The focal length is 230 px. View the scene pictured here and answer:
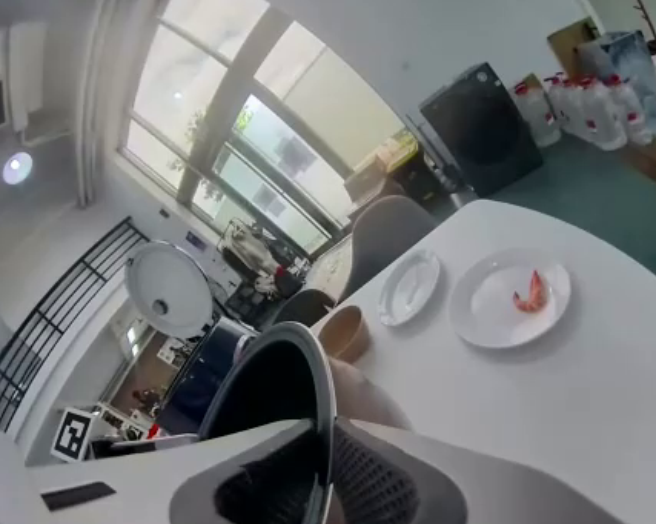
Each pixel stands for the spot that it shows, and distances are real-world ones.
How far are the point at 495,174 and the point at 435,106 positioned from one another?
2.429 feet

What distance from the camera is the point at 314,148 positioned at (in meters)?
3.434

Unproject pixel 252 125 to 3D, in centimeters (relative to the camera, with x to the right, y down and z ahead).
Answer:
(-115.2, -219.1, 345.2)

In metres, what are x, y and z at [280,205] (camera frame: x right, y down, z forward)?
(-0.860, -1.053, 4.257)

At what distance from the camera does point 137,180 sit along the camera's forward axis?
4.257 m

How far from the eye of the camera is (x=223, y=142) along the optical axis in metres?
3.687

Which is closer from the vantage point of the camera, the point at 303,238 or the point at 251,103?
the point at 251,103

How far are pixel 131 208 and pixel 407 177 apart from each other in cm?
612.0

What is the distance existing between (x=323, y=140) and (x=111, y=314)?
5.104 metres

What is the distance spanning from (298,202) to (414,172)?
2.140m

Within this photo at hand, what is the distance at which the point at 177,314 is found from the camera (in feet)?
1.818

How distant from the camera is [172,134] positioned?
3.800 meters

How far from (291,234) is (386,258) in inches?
152.31

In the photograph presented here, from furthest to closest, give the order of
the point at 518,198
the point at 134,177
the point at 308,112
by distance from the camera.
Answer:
the point at 134,177 → the point at 308,112 → the point at 518,198

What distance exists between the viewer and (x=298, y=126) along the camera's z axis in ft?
10.790

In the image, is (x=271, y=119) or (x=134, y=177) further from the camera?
(x=134, y=177)

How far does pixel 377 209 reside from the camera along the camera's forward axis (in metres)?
0.847

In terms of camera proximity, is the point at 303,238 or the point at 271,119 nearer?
the point at 271,119

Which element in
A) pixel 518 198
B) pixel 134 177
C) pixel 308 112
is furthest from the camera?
pixel 134 177

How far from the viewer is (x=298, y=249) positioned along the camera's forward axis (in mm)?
4723

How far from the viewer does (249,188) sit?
418.4cm

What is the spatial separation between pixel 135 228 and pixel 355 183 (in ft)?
18.970

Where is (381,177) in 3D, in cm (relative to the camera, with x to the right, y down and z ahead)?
(64.4, -103.4, 279.8)
